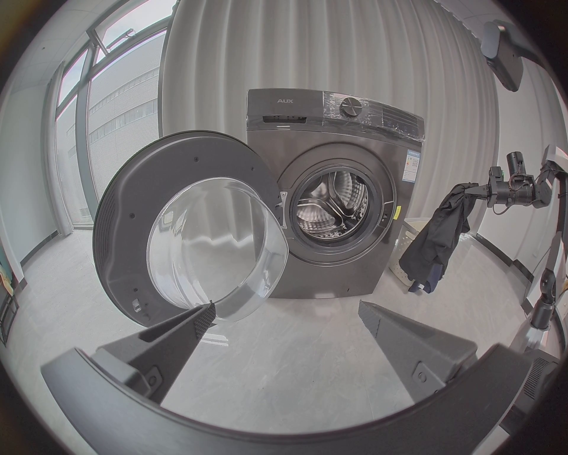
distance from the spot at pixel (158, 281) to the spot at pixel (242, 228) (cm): 18.7
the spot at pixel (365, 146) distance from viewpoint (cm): 39.9
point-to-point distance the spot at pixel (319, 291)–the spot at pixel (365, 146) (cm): 62.9
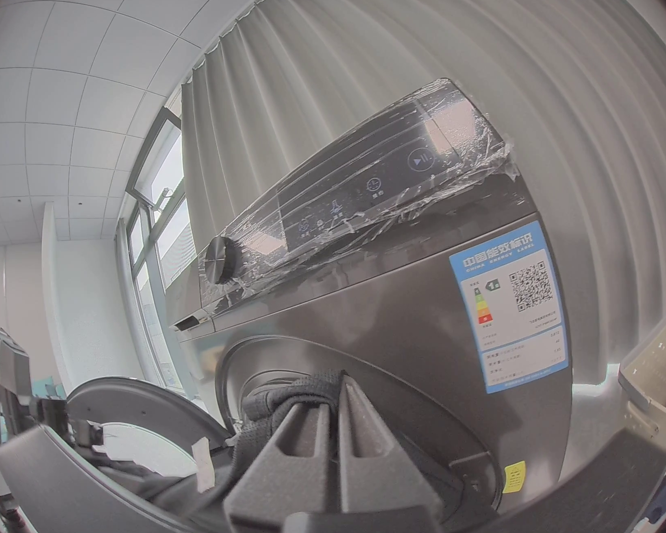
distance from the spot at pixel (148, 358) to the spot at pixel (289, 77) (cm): 426.6
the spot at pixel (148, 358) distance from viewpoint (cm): 266.4
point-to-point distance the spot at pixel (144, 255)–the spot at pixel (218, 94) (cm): 239.7
